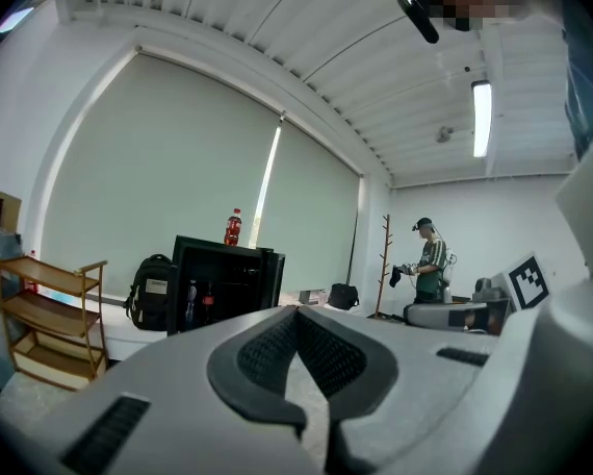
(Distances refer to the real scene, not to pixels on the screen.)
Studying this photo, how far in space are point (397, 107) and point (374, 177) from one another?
1.34 meters

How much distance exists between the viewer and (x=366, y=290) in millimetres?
2519

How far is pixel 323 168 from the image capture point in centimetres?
206.1

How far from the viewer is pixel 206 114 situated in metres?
1.07

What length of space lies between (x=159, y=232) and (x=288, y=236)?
121.1 cm

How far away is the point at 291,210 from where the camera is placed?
174.1 centimetres

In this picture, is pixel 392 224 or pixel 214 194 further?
pixel 392 224

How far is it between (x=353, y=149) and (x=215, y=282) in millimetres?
2534

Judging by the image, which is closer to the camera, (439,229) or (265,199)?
(265,199)

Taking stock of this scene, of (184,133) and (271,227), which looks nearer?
(184,133)

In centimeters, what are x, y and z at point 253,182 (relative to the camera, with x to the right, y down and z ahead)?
(-41.8, -52.7, 143.6)

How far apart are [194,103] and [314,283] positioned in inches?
94.07

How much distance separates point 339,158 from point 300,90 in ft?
3.96

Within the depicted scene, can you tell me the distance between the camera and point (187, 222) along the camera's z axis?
108.9 centimetres

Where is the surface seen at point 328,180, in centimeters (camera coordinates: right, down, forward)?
(45.4, -81.1, 213.3)

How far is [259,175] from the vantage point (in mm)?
1470

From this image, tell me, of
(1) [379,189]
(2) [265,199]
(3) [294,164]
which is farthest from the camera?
(1) [379,189]

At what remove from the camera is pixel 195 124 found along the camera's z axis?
1.02 meters

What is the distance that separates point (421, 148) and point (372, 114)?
1122mm

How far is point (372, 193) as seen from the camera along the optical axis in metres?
2.59

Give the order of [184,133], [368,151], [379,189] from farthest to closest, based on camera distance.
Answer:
[379,189] > [368,151] > [184,133]

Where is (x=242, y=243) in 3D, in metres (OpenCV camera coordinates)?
(-0.493, 0.055, 1.402)

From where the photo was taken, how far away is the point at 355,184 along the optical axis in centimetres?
262.6
